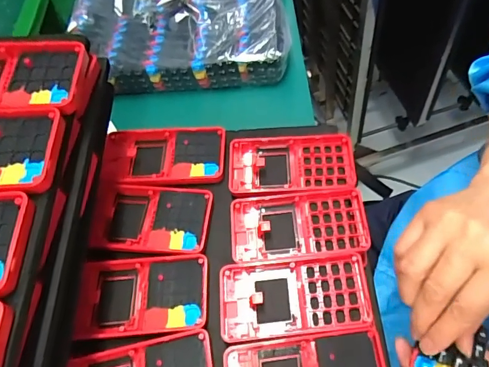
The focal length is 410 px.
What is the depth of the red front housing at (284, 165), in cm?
40.3
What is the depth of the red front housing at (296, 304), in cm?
34.2
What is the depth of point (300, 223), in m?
0.365
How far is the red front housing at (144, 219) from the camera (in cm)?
37.5
